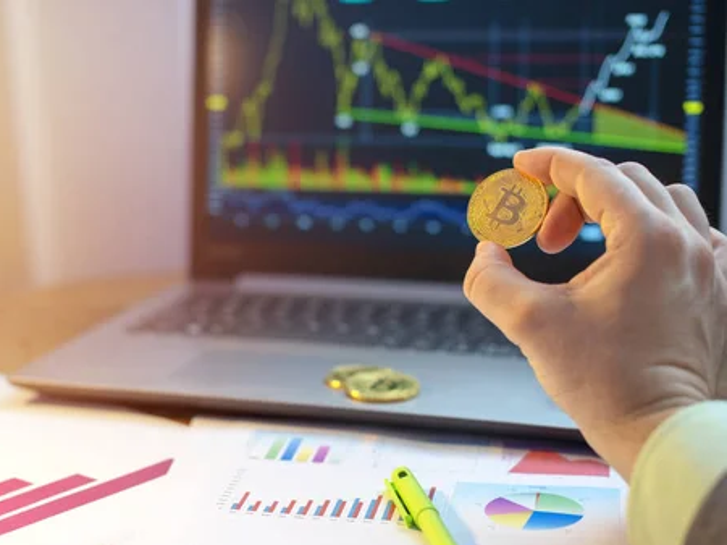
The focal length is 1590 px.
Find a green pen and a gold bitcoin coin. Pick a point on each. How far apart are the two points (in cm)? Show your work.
Green pen: pixel (437, 537), depth ≈ 72.8 cm
Gold bitcoin coin: pixel (508, 207), depth ≈ 81.0 cm
Difference across the image ≈ 16.3 cm
Depth difference = 81.0 - 72.8 = 8.2 cm
Distance = √(difference across the image² + depth difference²) = √(16.3² + 8.2²) = 18.2 cm
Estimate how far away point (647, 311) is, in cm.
72.2
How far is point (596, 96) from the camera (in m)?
1.04
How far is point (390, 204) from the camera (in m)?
1.09
